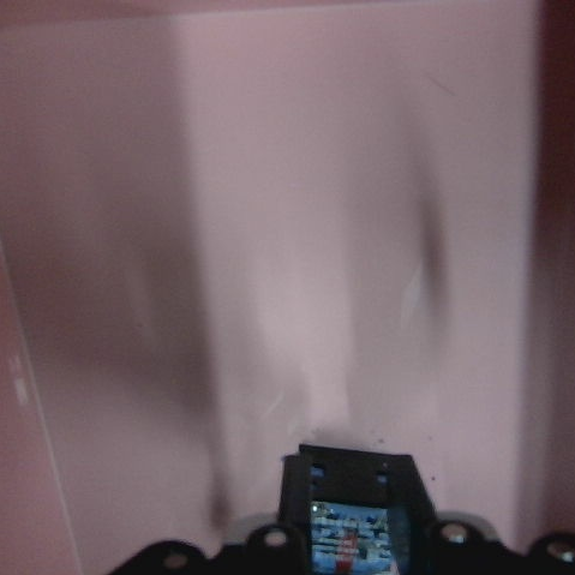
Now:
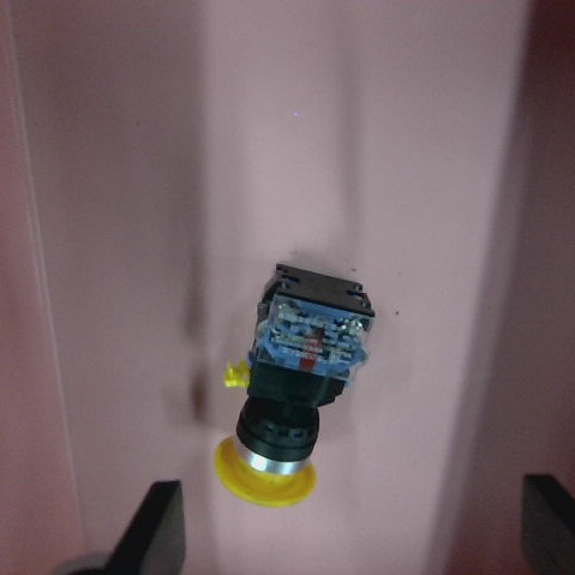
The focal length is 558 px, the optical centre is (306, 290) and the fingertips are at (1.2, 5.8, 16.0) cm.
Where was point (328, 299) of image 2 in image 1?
[358, 495]
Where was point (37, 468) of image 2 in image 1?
out of view
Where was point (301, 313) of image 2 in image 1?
[332, 515]
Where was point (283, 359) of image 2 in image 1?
[317, 563]
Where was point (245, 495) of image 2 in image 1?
out of view
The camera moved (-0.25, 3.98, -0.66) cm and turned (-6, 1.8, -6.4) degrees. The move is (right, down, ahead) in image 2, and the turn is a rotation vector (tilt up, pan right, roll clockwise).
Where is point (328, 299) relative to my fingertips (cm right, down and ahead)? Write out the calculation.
Match in image 1: (358, 495)
Lens distortion: small
With the camera's turn undone = (358, 495) rotated by (6, -1.8, 6.4) degrees = (320, 434)
Disparity in y = 434 - 299 = 135 px
Pixels from centre = 434 - 290 = 144 px
Depth = (focal length * move down - pixels from centre * move ahead) / disparity = (558 * 3.98 - 144 * (-0.66)) / 135 = (2220.84 - (-95.04)) / 135 = 2315.88 / 135 = 17.2 cm
Right of the camera = (x - centre x) * depth / focal length = (328 - 306) * 17.2 / 558 = 0.7 cm
Down from the camera = (y - centre y) * depth / focal length = (299 - 290) * 17.2 / 558 = 0.3 cm
From the fingertips = (right, down, depth) - fingertips = (0.7, 0.3, 17.2) - (1.2, 5.8, 16.0) = (-0.5, -5.5, 1.2) cm
If I closed now, would that point be between the fingertips? no
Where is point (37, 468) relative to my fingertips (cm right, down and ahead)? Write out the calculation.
Match in image 1: out of view, so can't triangulate
Depth by eye: about 19.9 cm
Right of the camera = (x - centre x) * depth / focal length = (37 - 306) * 19.9 / 558 = -9.6 cm
Down from the camera = (y - centre y) * depth / focal length = (468 - 290) * 19.9 / 558 = 6.3 cm
From the fingertips = (right, down, depth) - fingertips = (-9.6, 6.3, 19.9) - (1.2, 5.8, 16.0) = (-10.8, 0.5, 3.9) cm
If I closed now, would that point be between the fingertips? no
